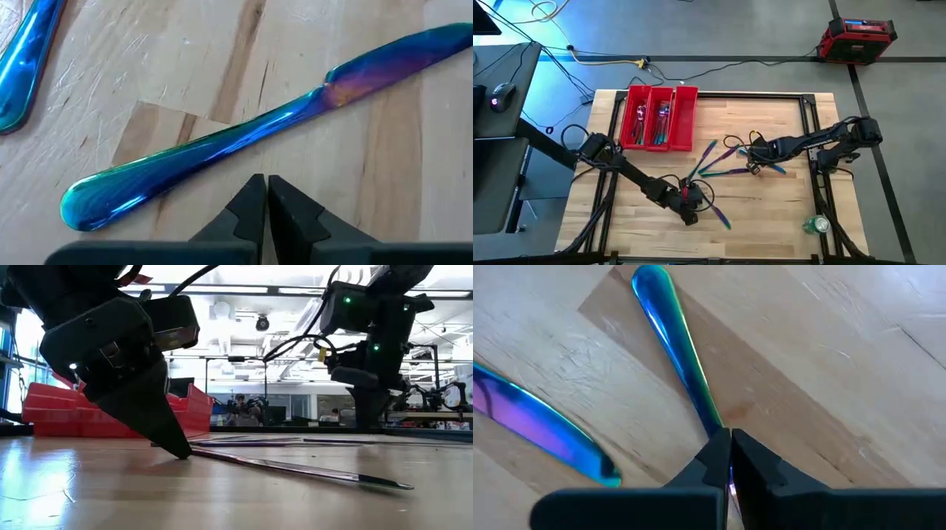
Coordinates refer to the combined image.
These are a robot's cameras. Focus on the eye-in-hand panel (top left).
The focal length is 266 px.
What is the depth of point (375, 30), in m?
0.14
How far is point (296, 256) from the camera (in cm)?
6.8
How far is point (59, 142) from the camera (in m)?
0.12
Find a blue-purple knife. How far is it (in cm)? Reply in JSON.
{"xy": [257, 132], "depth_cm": 11.6}
